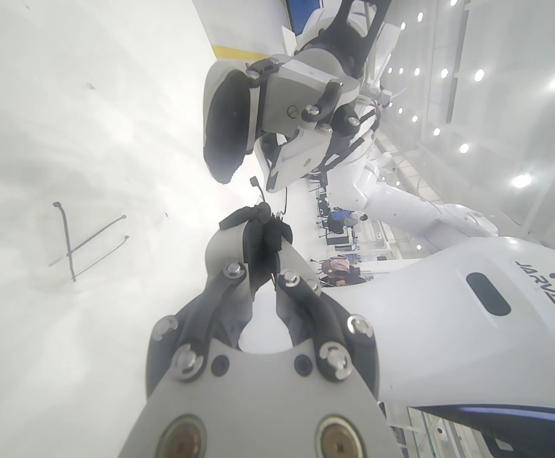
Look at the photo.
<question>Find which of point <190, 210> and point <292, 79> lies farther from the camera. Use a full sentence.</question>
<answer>Checking point <190, 210> against point <292, 79>, the farther from the camera turns out to be point <190, 210>.</answer>
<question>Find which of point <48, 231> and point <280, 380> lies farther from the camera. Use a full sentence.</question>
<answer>Checking point <48, 231> against point <280, 380>, the farther from the camera turns out to be point <48, 231>.</answer>
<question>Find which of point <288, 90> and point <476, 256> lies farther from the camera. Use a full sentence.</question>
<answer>Checking point <288, 90> against point <476, 256>, the farther from the camera turns out to be point <476, 256>.</answer>
